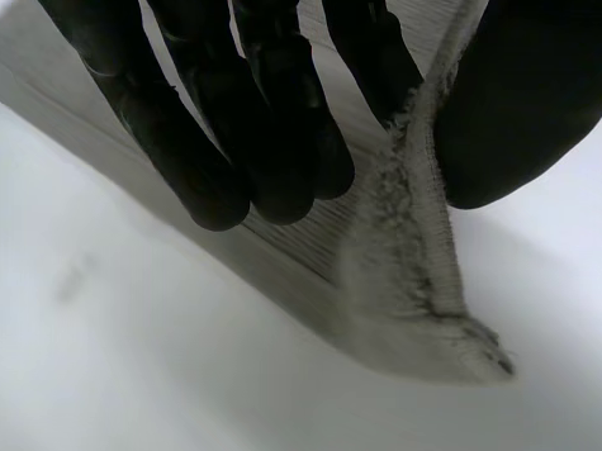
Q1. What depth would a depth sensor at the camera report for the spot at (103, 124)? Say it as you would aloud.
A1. eleven inches

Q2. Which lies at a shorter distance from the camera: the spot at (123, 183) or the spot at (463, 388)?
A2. the spot at (463, 388)

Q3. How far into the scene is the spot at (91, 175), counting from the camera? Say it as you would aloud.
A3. eleven inches

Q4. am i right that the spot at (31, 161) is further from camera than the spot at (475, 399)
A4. yes

